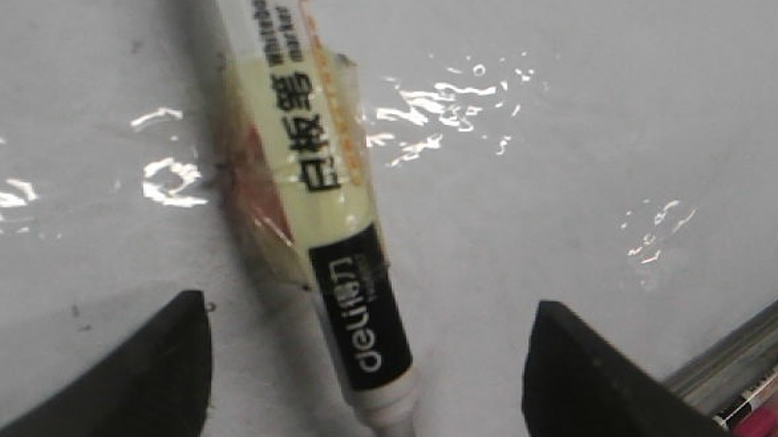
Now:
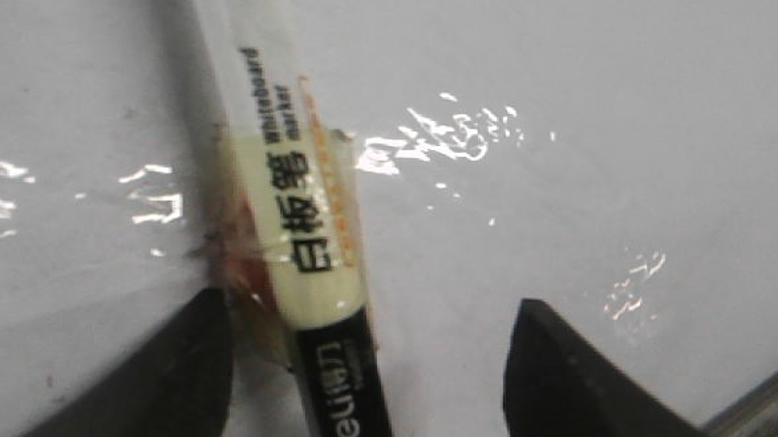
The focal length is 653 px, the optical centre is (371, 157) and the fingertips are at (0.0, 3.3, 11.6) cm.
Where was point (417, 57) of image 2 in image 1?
out of view
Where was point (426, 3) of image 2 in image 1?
out of view
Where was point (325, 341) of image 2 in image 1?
[337, 256]
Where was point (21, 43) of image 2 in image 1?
out of view
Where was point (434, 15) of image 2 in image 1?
out of view
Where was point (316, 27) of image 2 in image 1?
out of view
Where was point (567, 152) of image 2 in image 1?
[575, 81]
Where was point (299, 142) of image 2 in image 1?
[302, 63]
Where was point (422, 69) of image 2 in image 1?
[425, 3]
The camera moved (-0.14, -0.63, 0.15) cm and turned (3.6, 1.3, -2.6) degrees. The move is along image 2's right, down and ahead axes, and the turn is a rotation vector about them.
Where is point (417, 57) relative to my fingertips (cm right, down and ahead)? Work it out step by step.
Same point in image 1: out of view, so can't triangulate
Depth ≈ 14.8 cm
Right of the camera = (x - centre x) · depth / focal length = (417 - 371) · 14.8 / 653 = 1.0 cm
Down from the camera = (y - centre y) · depth / focal length = (57 - 157) · 14.8 / 653 = -2.3 cm
Offset = (right, down, depth) - fingertips = (1.0, -2.3, 14.8) - (0.0, 3.3, 11.6) = (1.0, -5.6, 3.2) cm
Is that point where the fingertips would close? no
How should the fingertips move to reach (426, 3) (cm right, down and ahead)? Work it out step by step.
Same point in image 1: out of view, so can't triangulate
Depth ≈ 14.9 cm
Right of the camera = (x - centre x) · depth / focal length = (426 - 371) · 14.9 / 653 = 1.3 cm
Down from the camera = (y - centre y) · depth / focal length = (3 - 157) · 14.9 / 653 = -3.5 cm
Offset = (right, down, depth) - fingertips = (1.3, -3.5, 14.9) - (0.0, 3.3, 11.6) = (1.3, -6.8, 3.3) cm
Is that point where the fingertips would close? no
